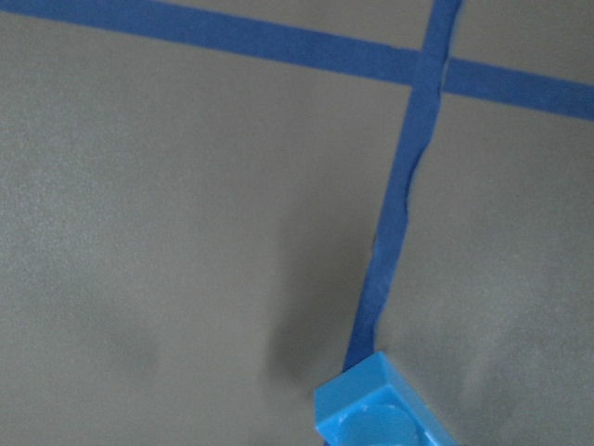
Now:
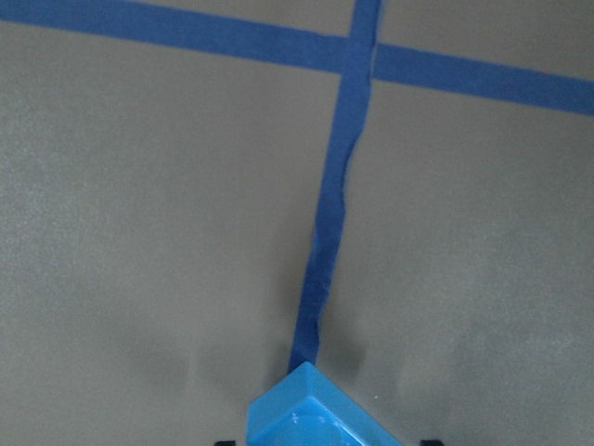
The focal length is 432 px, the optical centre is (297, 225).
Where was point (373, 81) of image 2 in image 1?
[443, 93]
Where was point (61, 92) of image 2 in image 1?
[146, 98]
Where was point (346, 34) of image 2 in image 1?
[419, 48]
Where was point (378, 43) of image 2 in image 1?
[450, 57]
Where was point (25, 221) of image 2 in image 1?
[103, 218]
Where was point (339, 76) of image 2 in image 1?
[410, 88]
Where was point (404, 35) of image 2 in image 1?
[476, 50]
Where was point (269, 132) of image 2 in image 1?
[338, 141]
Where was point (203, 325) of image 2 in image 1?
[262, 325]
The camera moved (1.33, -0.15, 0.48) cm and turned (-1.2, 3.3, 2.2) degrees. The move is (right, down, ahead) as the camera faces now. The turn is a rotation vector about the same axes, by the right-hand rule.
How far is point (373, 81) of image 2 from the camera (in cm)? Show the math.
Same point in image 1: (443, 93)
Lens distortion: small
With the camera's turn undone = (443, 93) rotated by (1.2, -3.3, -2.2) degrees = (411, 80)
Disparity in x = 411 - 373 = 38 px
Pixels from centre = 411 - 297 = 114 px
Depth = (focal length · move right - pixels from centre · move ahead) / disparity = (432 · 1.33 - 114 · 0.48) / 38 = (574.56 - 54.72) / 38 = 519.84 / 38 = 13.7 cm
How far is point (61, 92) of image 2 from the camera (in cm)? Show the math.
Same point in image 1: (146, 98)
Lens distortion: small
With the camera's turn undone = (146, 98) rotated by (1.2, -3.3, -2.2) degrees = (111, 92)
Disparity in x = 111 - 61 = 50 px
Pixels from centre = 111 - 297 = -186 px
Depth = (focal length · move right - pixels from centre · move ahead) / disparity = (432 · 1.33 - (-186) · 0.48) / 50 = (574.56 - (-89.28)) / 50 = 663.84 / 50 = 13.3 cm
